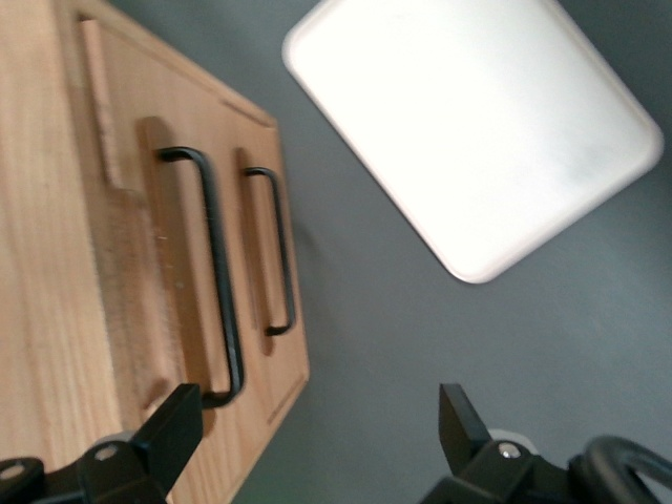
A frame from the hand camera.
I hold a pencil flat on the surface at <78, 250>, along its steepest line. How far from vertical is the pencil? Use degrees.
85
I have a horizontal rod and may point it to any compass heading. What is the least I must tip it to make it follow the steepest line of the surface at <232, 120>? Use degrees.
88
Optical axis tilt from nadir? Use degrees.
13
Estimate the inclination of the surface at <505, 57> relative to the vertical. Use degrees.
90
